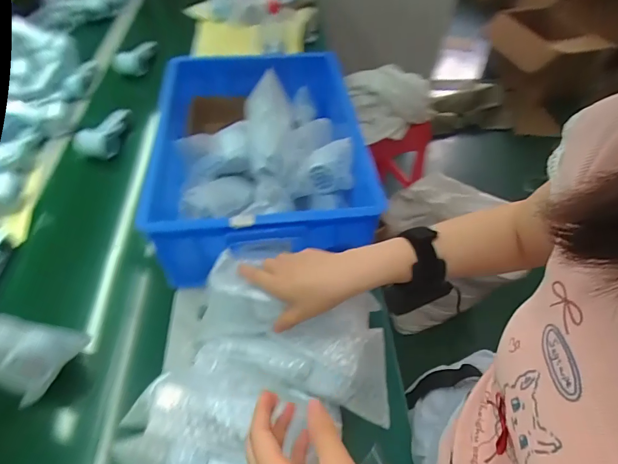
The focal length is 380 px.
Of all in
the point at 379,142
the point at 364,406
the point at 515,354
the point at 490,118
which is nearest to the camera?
the point at 515,354

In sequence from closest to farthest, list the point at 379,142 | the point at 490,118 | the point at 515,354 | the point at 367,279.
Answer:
1. the point at 515,354
2. the point at 367,279
3. the point at 379,142
4. the point at 490,118

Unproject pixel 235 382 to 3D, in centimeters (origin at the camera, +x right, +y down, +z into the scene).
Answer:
(-8.1, 16.5, 41.4)

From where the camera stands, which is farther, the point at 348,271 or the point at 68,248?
the point at 68,248

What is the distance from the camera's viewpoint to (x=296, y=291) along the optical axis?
1.271ft

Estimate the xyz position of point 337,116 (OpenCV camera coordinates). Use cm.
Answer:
(6.1, -24.9, 81.7)

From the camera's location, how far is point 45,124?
79.6cm

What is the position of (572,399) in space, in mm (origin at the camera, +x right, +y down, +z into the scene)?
(128, 81, 183)

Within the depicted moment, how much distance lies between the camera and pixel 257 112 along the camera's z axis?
642mm

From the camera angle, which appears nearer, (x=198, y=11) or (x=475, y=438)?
(x=475, y=438)

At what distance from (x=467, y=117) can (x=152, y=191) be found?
2040mm

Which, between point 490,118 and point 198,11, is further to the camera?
point 490,118

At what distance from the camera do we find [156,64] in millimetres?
971

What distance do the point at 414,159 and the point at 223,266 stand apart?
140.5 cm

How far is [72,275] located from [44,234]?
0.347 feet

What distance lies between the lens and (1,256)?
63.6cm

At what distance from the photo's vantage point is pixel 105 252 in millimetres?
871

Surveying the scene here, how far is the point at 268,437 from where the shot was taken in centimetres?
25.8

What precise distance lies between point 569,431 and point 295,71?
74.5cm

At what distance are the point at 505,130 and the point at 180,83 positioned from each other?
2.294 meters

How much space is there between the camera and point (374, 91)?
1229 mm

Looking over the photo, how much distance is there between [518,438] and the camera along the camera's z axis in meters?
0.207

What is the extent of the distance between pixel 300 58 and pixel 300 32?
23.6 cm
